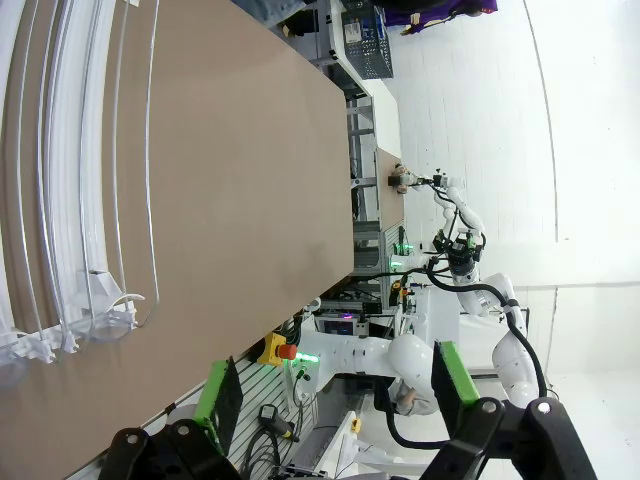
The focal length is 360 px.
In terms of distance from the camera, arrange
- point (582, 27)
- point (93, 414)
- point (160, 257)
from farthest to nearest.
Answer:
point (582, 27)
point (160, 257)
point (93, 414)

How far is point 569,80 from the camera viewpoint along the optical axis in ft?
10.713

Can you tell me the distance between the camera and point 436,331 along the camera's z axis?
2.760 metres

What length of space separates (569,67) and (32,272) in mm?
4904

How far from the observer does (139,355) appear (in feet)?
1.186

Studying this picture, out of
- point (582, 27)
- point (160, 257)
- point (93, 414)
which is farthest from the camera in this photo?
point (582, 27)

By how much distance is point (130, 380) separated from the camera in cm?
34.4

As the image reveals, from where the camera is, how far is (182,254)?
1.444 ft

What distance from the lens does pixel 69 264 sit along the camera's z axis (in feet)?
0.902

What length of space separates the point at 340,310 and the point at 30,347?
9.020 ft

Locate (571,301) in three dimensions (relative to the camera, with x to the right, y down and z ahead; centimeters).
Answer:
(296.8, 66.1, 354.2)

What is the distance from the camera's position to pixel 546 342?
12.148 ft

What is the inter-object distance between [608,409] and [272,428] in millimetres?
3853

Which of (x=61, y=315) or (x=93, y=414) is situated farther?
(x=93, y=414)

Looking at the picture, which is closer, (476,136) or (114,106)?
(114,106)

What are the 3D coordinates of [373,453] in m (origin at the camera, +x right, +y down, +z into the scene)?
(0.157, 0.615, 0.946)

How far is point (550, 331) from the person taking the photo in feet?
12.056

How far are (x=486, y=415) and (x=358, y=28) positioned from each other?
1706 millimetres

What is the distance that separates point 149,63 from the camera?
0.362 meters

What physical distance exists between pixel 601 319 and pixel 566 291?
0.630 meters

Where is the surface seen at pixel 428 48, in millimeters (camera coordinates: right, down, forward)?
(1329, -2425, 3881)

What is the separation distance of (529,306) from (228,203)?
4.223 metres

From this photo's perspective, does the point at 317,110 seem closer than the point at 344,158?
Yes
